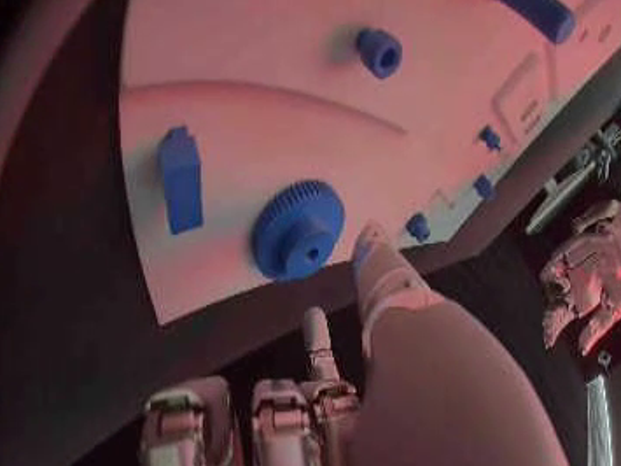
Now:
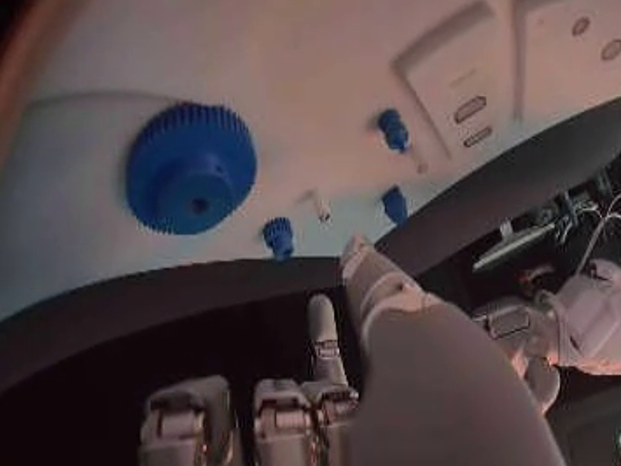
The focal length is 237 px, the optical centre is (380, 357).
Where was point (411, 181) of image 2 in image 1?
[492, 168]
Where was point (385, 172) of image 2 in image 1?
[479, 166]
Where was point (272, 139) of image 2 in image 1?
[431, 157]
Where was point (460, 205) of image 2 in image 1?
[520, 175]
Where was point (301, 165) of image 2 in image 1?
[439, 172]
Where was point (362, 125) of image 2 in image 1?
[472, 140]
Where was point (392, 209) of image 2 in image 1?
[482, 188]
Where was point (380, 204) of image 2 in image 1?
[473, 188]
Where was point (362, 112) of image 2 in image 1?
[473, 133]
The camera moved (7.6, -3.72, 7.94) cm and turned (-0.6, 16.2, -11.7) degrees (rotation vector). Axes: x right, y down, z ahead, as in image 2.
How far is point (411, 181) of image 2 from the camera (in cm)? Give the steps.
Match in image 1: (492, 168)
Lens distortion: too large to triangulate
Depth by eye ≈ 20.2 cm
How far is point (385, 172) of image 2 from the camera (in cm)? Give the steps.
Match in image 1: (479, 166)
Lens distortion: too large to triangulate
Depth by eye ≈ 17.3 cm
